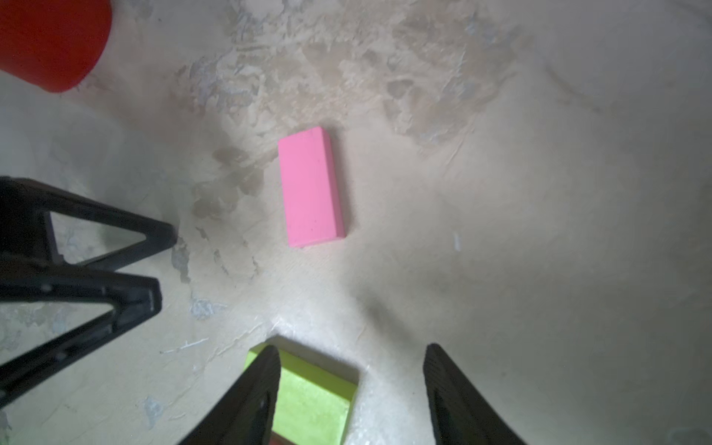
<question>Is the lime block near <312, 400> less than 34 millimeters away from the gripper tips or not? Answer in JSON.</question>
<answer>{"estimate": false}</answer>
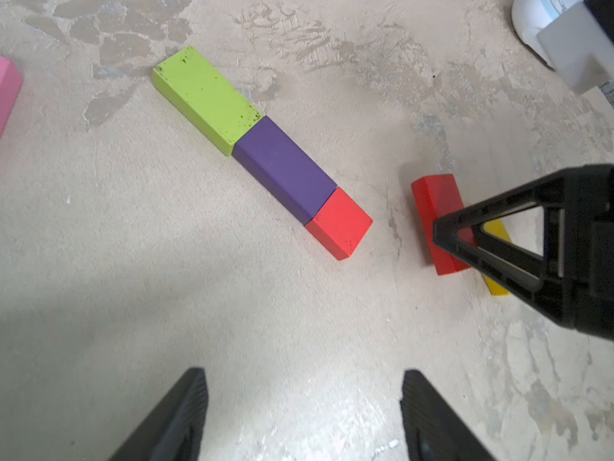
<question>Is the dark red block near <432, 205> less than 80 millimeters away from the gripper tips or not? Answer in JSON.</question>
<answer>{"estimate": false}</answer>
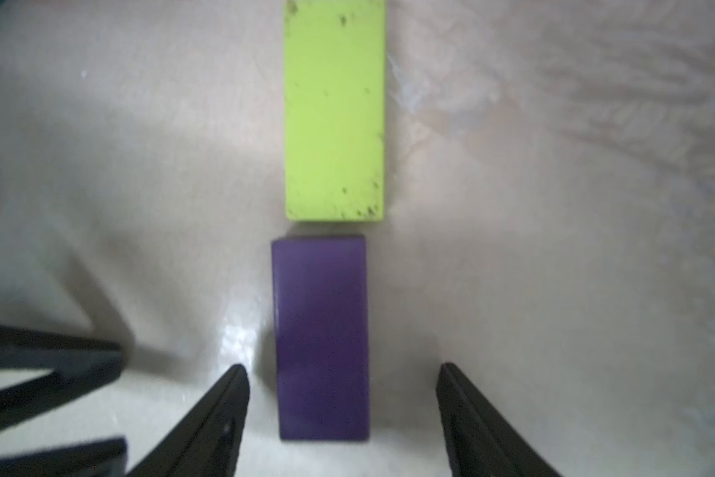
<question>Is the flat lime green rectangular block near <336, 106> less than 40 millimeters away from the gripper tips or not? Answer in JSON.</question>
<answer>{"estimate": false}</answer>
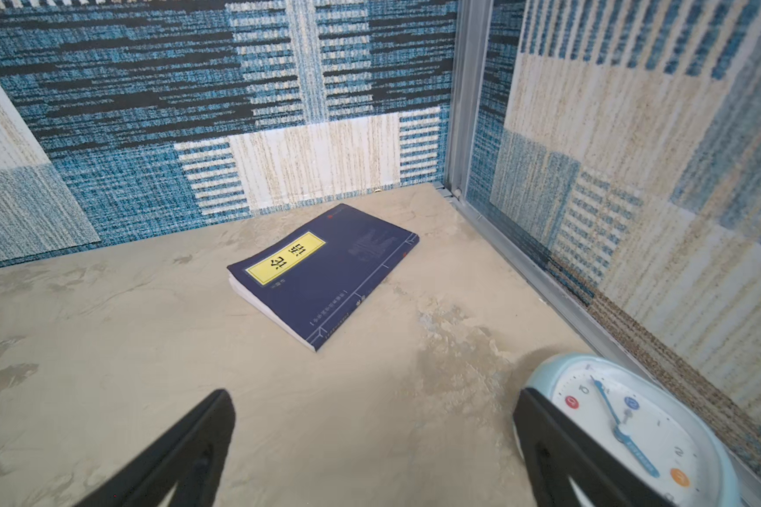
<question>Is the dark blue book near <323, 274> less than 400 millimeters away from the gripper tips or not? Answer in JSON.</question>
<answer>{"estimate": true}</answer>
